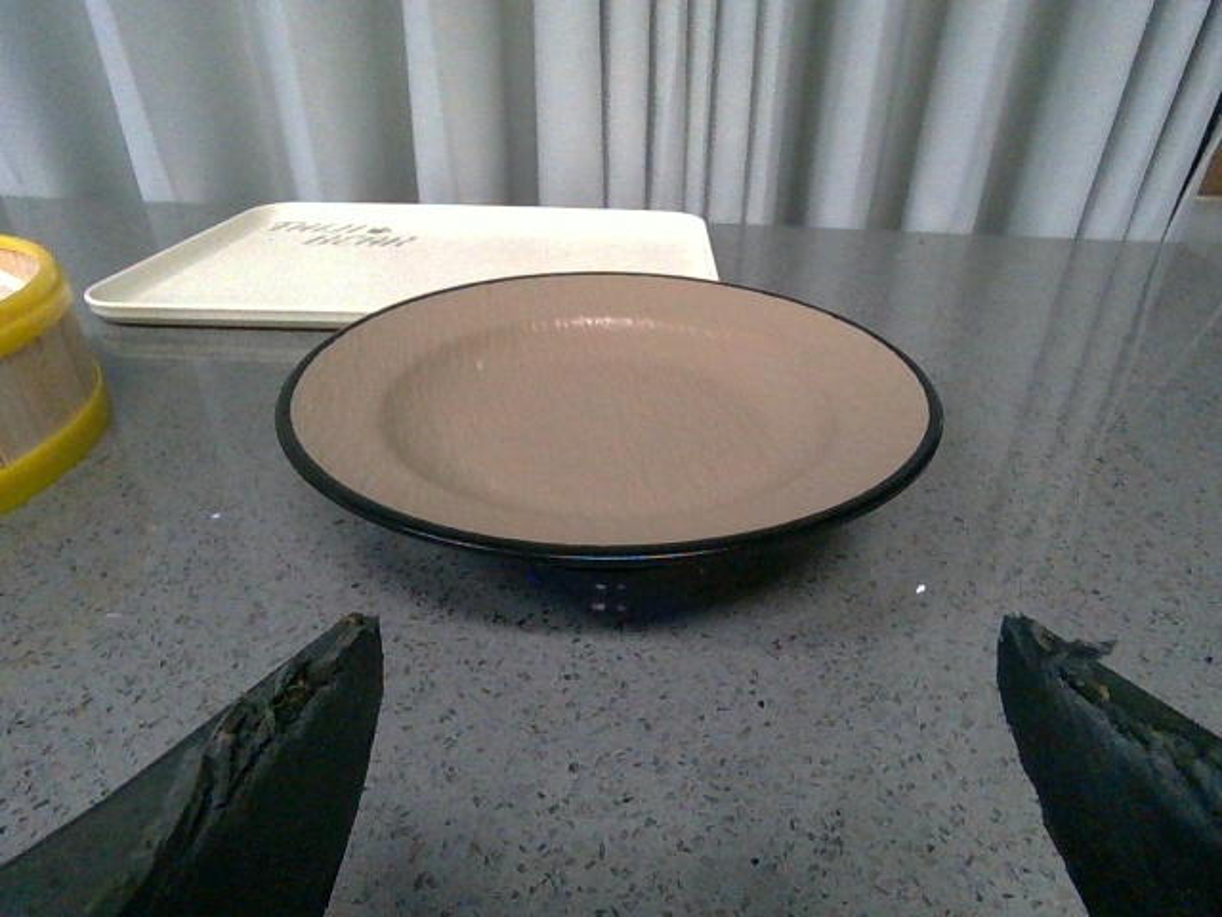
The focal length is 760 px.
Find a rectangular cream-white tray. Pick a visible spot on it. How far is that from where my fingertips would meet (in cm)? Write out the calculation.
Where the fingertips would meet: pixel (671, 638), depth ≈ 10.0 cm
Rectangular cream-white tray: pixel (291, 266), depth ≈ 54.3 cm
Ahead = object depth − fingertip depth = 54.3 − 10.0 = 44.3 cm
Right of the fingertips ≈ -23.8 cm
Down from the fingertips ≈ -16.7 cm
Distance = √(ahead² + right² + down²) = √(44.3² + (-23.8)² + (-16.7)²) = 53.0 cm
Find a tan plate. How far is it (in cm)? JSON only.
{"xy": [569, 419], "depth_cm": 30.0}
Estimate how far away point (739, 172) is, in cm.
65.7
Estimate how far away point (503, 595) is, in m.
0.24
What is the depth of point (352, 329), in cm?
29.6
